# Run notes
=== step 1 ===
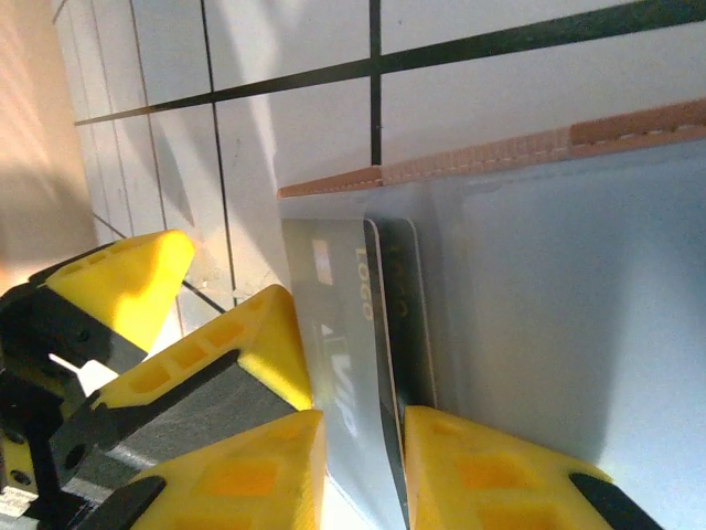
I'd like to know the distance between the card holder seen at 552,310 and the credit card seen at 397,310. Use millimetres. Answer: 33 millimeters.
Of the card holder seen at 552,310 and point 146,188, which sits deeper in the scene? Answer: Point 146,188.
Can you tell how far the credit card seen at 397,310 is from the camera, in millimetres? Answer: 93 millimeters.
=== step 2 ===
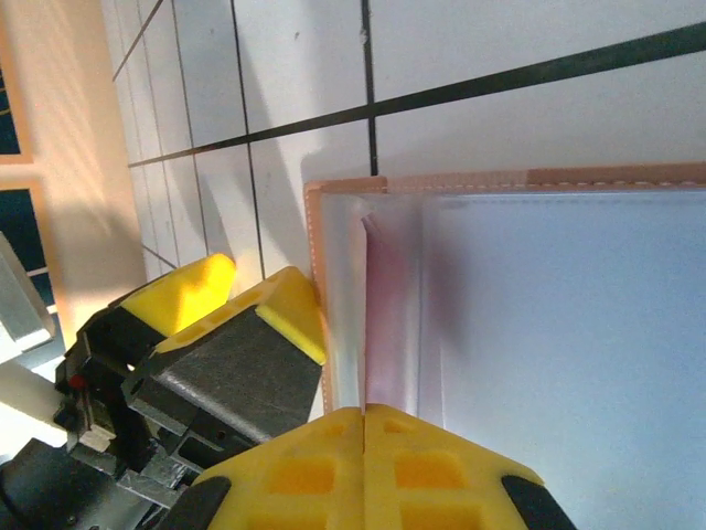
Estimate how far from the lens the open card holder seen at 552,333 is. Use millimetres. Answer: 85 millimeters.
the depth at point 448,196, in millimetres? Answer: 104 millimeters.
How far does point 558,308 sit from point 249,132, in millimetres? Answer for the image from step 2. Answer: 169 millimeters.
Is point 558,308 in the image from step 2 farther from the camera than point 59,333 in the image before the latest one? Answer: No.
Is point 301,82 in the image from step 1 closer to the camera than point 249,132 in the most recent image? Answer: Yes.
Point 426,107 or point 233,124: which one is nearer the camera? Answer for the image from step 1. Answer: Point 426,107.
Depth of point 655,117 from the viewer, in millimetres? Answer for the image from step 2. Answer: 70 millimeters.
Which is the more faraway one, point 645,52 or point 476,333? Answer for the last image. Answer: Point 476,333.
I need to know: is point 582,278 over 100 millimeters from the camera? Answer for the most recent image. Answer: No.
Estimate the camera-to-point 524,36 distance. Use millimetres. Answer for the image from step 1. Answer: 72 millimeters.
